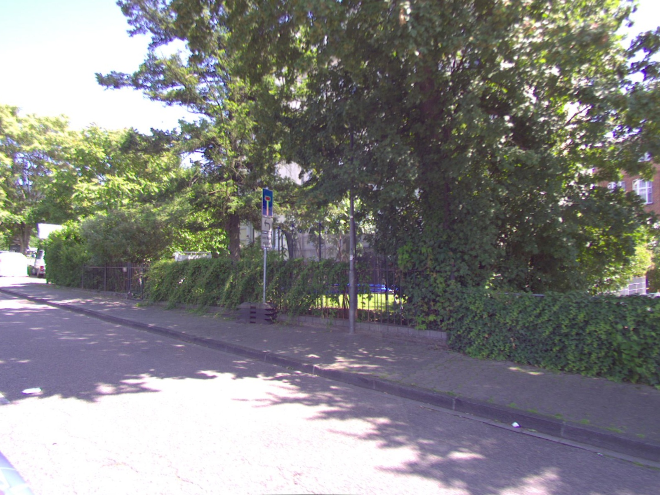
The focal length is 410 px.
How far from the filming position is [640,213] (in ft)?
23.0

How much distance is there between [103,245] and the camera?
50.1 feet

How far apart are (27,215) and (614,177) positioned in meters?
37.9

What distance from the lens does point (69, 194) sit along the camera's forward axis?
26.2 metres

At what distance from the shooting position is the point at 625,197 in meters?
7.79

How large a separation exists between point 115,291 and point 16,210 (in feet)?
79.4

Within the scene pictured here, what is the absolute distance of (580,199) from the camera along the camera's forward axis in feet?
23.7

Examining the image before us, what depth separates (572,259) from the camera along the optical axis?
8.25 m

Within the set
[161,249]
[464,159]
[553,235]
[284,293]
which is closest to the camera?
[464,159]

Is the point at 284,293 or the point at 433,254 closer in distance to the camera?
the point at 433,254

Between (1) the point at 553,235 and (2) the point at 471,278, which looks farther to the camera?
(1) the point at 553,235

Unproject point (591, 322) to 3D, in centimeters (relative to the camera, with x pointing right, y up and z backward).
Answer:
(334, -93, -543)

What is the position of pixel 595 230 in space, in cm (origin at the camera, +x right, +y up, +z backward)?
(485, 30, -776)

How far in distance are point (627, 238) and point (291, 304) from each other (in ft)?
21.4

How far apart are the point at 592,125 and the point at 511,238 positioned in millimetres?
2427

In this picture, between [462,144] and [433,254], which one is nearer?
[462,144]

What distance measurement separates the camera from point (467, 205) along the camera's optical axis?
652cm

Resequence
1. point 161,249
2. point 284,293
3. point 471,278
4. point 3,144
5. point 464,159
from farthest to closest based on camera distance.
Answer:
point 3,144
point 161,249
point 284,293
point 471,278
point 464,159

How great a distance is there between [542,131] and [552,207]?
1.89 meters

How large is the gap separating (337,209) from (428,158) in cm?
707

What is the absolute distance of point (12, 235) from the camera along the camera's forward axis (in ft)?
105

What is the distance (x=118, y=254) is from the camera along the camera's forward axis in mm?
15320

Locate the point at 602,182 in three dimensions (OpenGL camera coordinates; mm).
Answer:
(5110, 1178, -7966)
